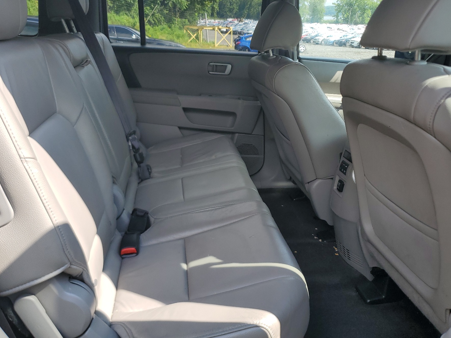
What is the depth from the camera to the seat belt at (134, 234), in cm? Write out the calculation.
Edge pixels: (144, 209), (126, 257)
Physical size across the view ~ 13.1 cm
Size in the image = sqrt((144 - 126)**2 + (257 - 209)**2) = 51 px
Focal length ~ 390 px
Depth = focal length * physical size / size in the image = 390 * 13.1 / 51 = 100.2 cm
